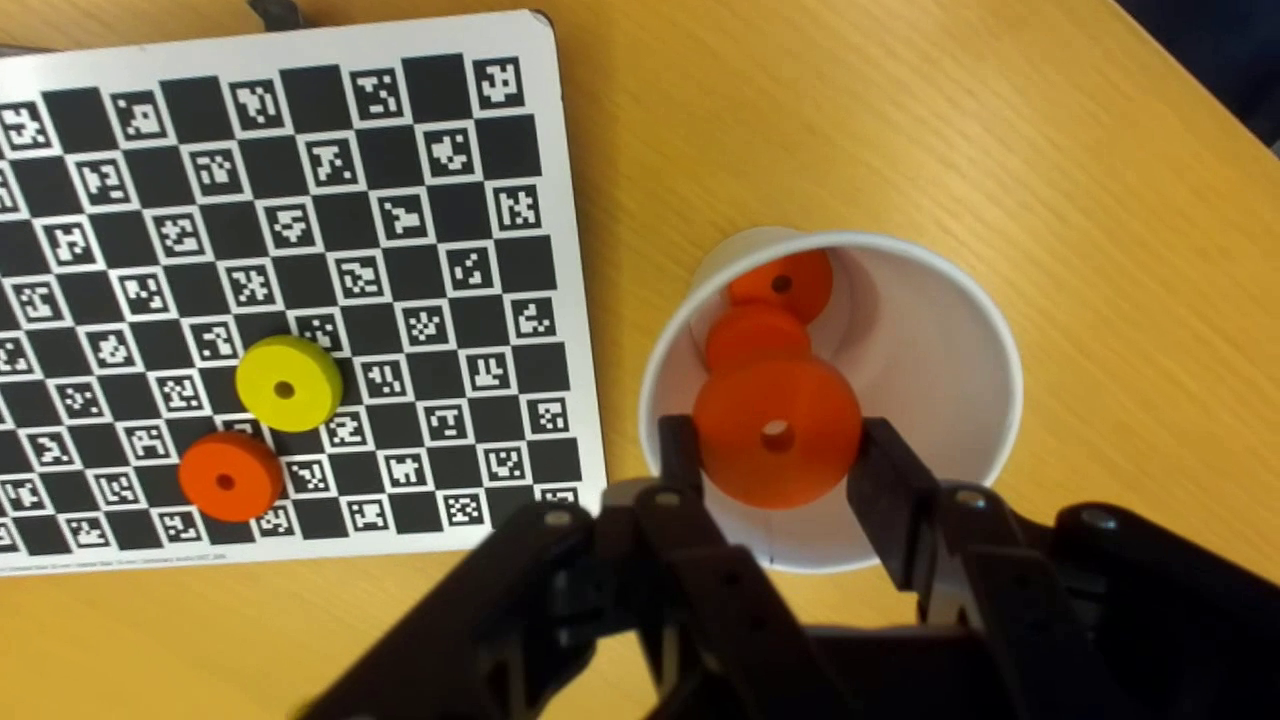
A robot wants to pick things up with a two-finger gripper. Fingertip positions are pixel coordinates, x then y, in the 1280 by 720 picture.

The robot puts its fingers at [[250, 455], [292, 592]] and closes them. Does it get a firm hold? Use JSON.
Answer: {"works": false, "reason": "finger_hits_object"}

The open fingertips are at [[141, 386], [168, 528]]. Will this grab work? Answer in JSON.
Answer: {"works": false, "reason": "misses"}

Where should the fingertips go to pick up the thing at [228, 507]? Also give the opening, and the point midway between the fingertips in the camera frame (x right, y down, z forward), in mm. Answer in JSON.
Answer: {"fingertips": [[174, 421], [299, 517]], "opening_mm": 60, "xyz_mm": [-160, 42, 291]}

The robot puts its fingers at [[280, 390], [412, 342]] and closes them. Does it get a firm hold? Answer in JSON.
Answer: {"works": false, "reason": "finger_hits_object"}

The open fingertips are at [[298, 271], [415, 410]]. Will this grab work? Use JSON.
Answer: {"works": false, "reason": "misses"}

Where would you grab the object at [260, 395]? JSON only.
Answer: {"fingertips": [[232, 323], [353, 433]]}

